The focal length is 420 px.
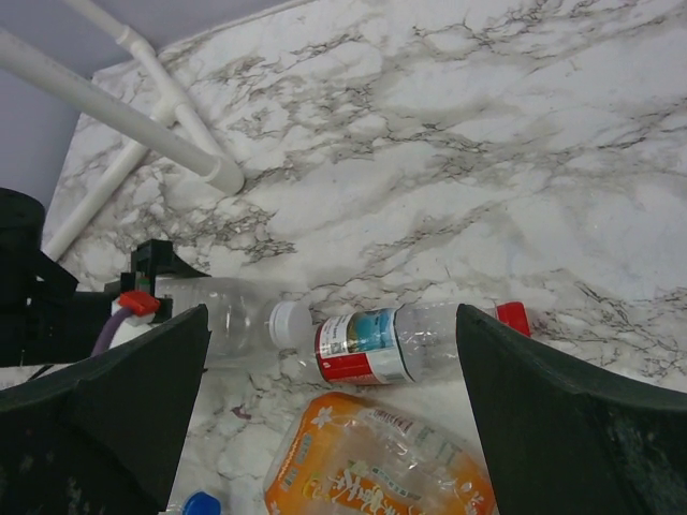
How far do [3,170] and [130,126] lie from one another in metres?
0.503

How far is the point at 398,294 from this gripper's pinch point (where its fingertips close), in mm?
225

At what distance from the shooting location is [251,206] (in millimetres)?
483

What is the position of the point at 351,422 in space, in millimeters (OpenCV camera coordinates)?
(3, 113, 294)

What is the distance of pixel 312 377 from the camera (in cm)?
38.8

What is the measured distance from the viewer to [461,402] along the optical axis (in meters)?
0.320

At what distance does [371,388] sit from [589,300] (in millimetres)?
182

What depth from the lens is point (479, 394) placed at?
120mm

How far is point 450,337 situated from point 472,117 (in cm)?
19.7

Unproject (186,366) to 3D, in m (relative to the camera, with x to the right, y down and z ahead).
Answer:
(-0.049, 0.033, 0.129)

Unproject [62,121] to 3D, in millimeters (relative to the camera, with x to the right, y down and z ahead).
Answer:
(-532, -260, 778)

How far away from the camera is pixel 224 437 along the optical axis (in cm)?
41.8

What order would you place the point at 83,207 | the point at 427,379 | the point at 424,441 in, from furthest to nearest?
the point at 83,207 > the point at 427,379 > the point at 424,441

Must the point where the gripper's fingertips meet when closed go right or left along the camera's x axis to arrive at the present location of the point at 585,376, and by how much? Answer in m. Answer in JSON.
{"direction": "right", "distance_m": 0.052}

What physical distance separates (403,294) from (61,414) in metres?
0.309

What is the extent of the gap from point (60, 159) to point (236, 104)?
455 mm

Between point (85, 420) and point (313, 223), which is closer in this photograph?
point (85, 420)

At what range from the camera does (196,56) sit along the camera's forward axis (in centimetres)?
62.3

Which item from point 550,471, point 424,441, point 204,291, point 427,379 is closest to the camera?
point 550,471

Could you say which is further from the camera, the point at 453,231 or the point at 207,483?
the point at 207,483

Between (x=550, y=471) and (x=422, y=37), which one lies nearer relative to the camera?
(x=550, y=471)

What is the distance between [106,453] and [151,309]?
0.606 feet

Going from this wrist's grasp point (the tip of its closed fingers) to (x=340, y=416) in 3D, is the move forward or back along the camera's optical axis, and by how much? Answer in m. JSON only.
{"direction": "forward", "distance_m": 0.147}

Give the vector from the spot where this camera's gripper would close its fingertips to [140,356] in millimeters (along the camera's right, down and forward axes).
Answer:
(-45, 4, -47)

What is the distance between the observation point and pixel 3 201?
0.266 m

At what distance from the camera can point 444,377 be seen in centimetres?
33.1

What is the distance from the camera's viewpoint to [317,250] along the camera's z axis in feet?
1.386
